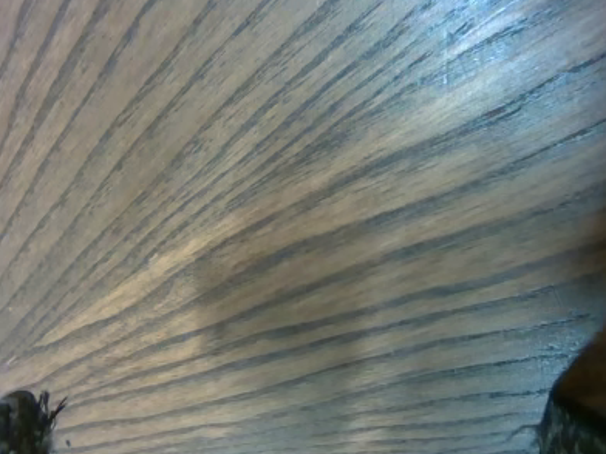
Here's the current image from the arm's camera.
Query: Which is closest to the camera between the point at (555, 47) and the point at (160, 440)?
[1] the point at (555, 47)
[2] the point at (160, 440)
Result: [1]
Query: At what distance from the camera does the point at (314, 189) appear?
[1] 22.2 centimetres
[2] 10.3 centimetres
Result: [2]
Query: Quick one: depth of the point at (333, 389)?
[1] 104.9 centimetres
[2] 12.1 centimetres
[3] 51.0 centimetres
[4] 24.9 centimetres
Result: [2]
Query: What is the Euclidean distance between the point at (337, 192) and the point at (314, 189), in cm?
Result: 0.5 centimetres
